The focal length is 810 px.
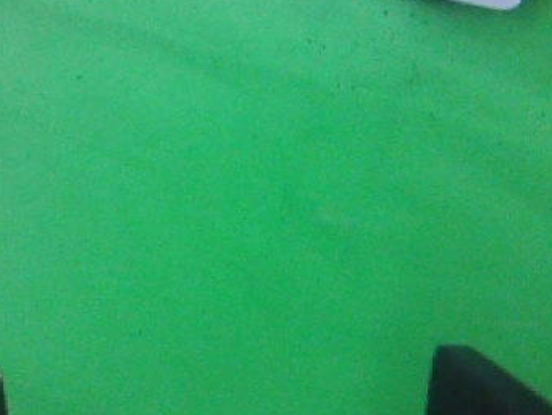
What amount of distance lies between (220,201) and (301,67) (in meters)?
0.066

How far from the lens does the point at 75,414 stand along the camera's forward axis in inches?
11.79

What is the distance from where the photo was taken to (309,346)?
0.303m

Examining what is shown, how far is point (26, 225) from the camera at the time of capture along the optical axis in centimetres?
32.2

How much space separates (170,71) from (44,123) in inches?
2.27

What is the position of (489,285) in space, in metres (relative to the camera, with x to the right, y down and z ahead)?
(0.078, 0.028, 0.306)

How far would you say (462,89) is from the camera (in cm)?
32.8

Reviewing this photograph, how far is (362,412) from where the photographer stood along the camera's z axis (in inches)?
11.62

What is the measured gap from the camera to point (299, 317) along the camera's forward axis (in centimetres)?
30.6

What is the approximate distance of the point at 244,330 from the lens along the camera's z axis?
30.6 centimetres

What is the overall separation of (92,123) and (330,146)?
0.325ft

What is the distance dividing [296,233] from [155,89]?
86 mm

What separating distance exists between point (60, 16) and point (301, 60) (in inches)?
4.25

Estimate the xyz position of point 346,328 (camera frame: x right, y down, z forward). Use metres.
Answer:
(0.026, 0.045, 0.304)

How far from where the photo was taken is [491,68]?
12.98 inches

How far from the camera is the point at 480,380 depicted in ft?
0.367

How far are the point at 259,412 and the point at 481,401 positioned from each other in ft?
0.635

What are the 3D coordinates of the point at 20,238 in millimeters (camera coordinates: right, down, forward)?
(-104, 12, 320)
